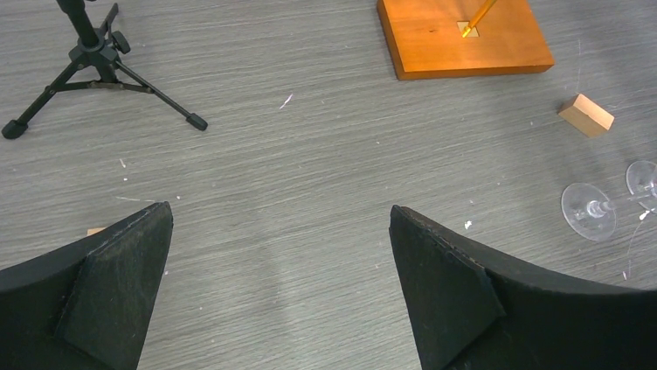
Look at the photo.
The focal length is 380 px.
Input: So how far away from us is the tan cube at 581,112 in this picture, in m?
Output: Approximately 0.456 m.
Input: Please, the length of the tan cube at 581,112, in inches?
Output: It's 2.2 in long.
